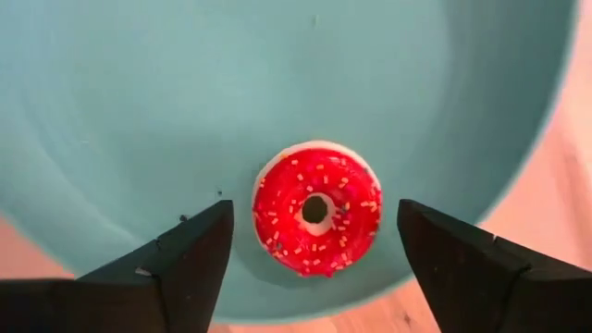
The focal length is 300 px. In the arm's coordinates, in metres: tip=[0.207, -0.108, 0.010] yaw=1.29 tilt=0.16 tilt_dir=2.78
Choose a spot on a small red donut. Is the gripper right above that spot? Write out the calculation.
Small red donut: at (316, 220)
Where the gripper would land: (323, 215)
Error right in the image ≈ -0.002 m
Error up in the image ≈ -0.003 m
Image right, in the arm's axes = (cos(yaw), sin(yaw)) = (cos(1.29), sin(1.29)) = (0.277, 0.961)
Image up, in the arm's axes = (-sin(yaw), cos(yaw)) = (-0.961, 0.277)
Move = error right × image right + error up × image up = -0.002 × (0.277, 0.961) + (-0.003) × (-0.961, 0.277) = (0.002, -0.003) m
Target = tip + move = (0.207, -0.108) + (0.002, -0.003) = (0.209, -0.111) m
Length of the move = √(0.002² + (-0.003)²) = 0.004 m
Lined up (within 0.02 m)? 0.004 < 0.02, so yes
